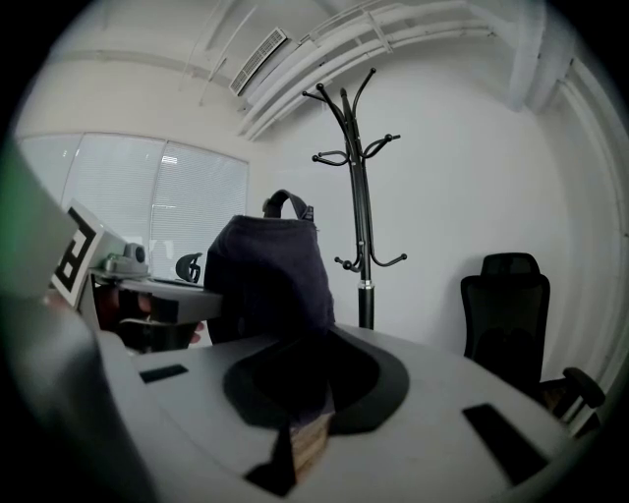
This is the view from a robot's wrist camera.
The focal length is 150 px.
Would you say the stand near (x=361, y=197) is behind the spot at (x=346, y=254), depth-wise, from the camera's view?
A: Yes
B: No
B: No
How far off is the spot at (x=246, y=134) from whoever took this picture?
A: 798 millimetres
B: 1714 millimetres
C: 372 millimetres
B: 1714 millimetres
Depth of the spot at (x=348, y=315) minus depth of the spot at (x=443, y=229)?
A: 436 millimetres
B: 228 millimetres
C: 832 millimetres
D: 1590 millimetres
A: 436 millimetres
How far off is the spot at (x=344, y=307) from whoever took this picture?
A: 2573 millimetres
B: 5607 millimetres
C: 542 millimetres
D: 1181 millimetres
D: 1181 millimetres
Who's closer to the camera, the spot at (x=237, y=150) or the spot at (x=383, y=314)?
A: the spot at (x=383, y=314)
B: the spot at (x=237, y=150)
A: the spot at (x=383, y=314)
